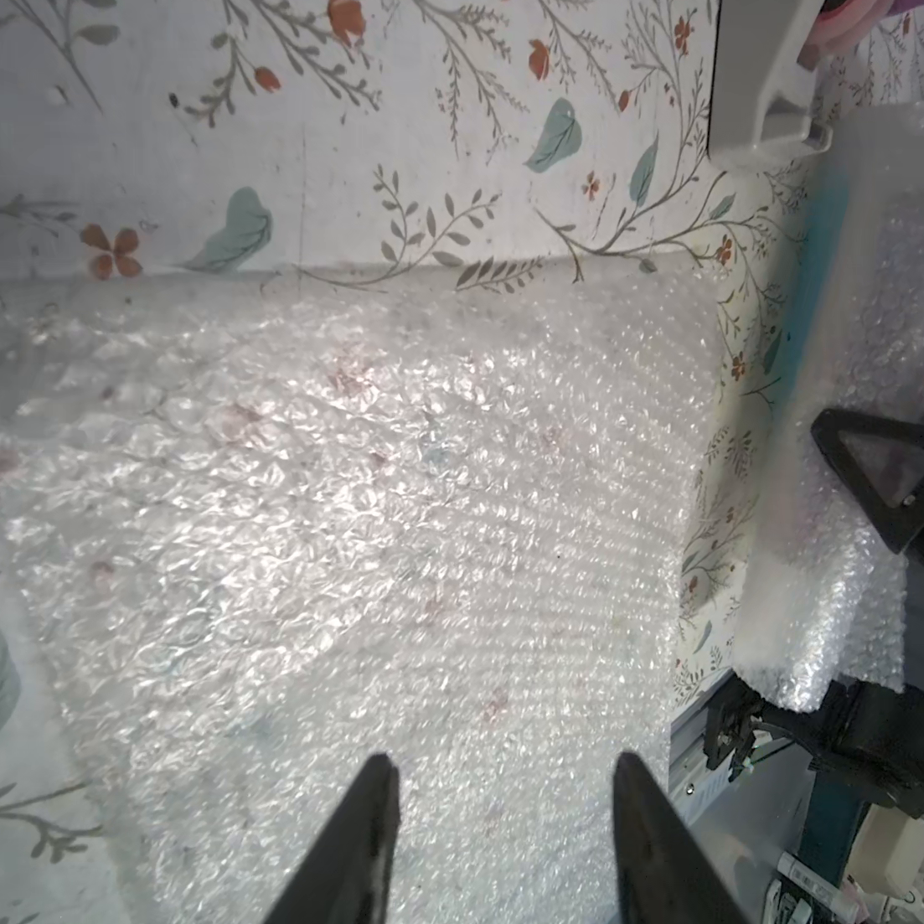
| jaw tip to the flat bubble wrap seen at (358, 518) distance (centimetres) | 11 |
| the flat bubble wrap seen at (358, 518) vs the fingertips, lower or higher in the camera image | higher |
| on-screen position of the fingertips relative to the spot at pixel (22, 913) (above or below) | above |
